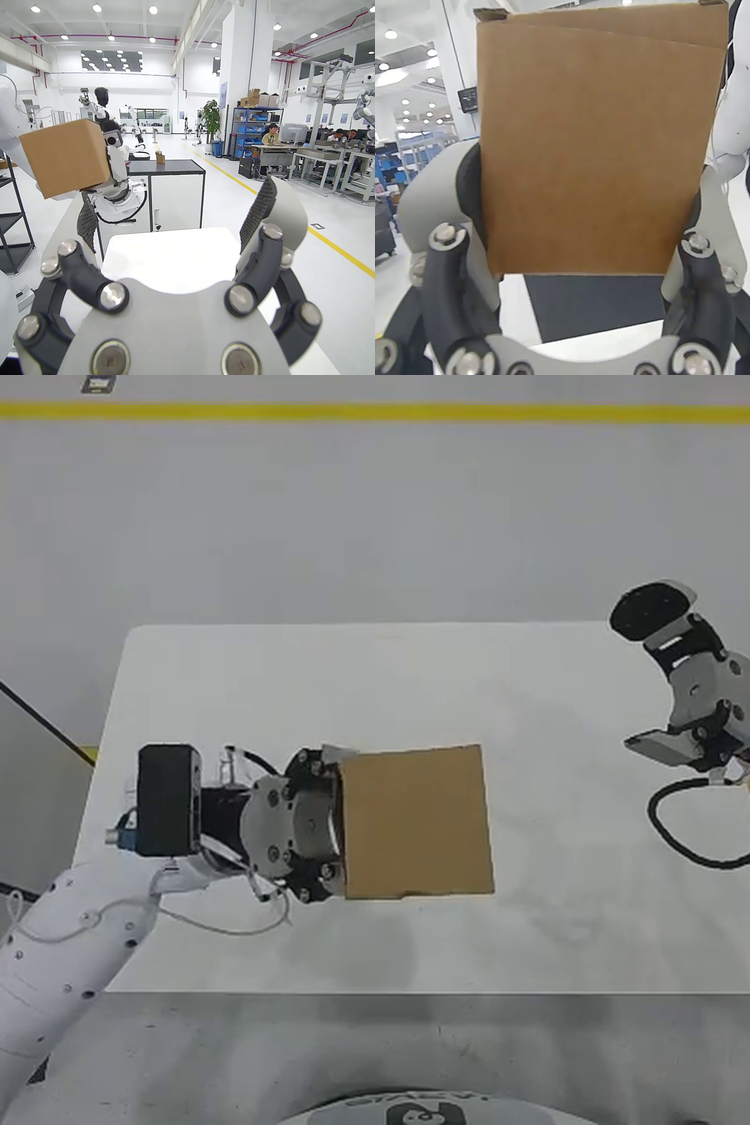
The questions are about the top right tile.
Hey, how wide's the carton seen at x=598, y=135? (Unit: centimeters) Digits only.
Answer:
8
If I'm looking through this camera, how far away is the carton seen at x=598, y=135? (Unit: centimeters) Digits only.
Answer:
10
